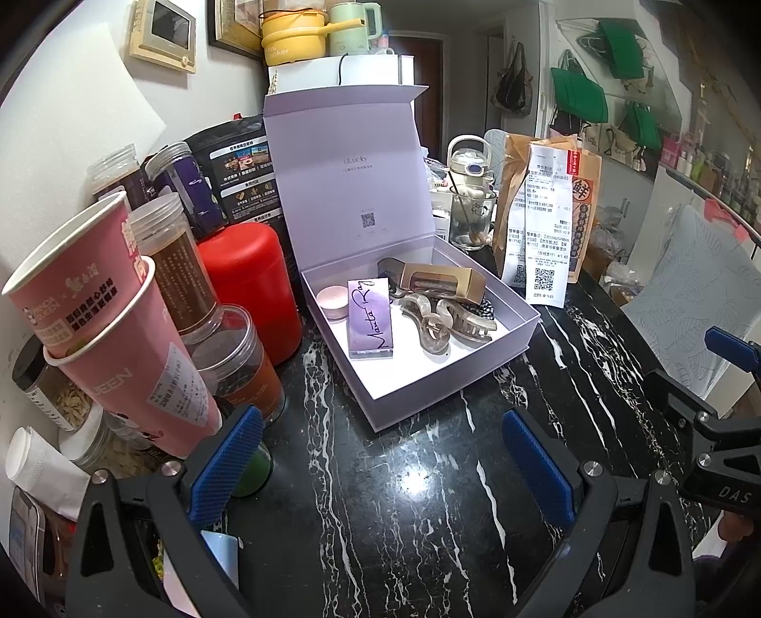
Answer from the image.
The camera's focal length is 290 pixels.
Question: Which direction, left or right, is a sideways-moving arm going if it passes over the red canister before the purple palette?
A) right
B) left
Answer: A

Question: Scanning the photo from the right edge inward, does the purple palette show up earlier than the red canister?
A) yes
B) no
Answer: A

